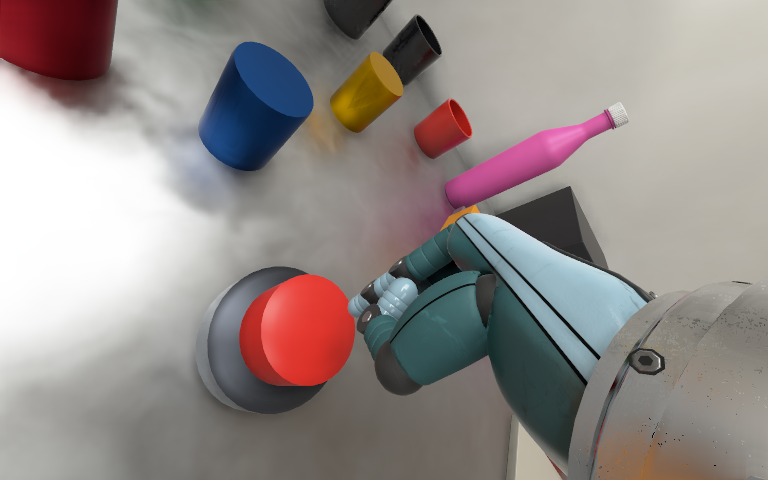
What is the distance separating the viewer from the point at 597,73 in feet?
1.779

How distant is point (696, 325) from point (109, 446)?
0.804 ft

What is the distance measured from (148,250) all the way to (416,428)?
0.310m

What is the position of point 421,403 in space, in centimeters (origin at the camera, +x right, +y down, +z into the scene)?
(4.5, 19.5, 32.7)

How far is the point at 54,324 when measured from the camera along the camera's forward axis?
0.491 ft

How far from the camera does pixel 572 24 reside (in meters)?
0.525

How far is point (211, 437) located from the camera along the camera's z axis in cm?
18.1

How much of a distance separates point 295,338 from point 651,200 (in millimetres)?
791

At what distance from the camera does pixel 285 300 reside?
16.3cm

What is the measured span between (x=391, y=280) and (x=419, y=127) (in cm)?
49.0

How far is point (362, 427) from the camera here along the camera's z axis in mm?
261

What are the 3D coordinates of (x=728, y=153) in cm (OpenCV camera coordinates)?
(65.1, -16.3, 51.6)

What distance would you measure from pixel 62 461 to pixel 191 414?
5.4 cm

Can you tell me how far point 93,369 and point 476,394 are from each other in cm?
43.2

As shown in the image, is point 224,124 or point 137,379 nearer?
point 137,379

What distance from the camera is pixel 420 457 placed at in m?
0.299

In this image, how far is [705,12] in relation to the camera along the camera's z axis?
17.76 inches

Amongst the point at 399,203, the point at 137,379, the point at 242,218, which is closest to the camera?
the point at 137,379

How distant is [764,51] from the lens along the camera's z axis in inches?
17.49

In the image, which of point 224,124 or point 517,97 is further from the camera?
point 517,97

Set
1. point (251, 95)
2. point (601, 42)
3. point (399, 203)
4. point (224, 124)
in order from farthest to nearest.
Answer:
point (601, 42) > point (399, 203) > point (224, 124) > point (251, 95)

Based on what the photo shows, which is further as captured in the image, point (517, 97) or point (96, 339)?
point (517, 97)

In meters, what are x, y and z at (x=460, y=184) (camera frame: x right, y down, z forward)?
(0.154, -0.112, 0.551)
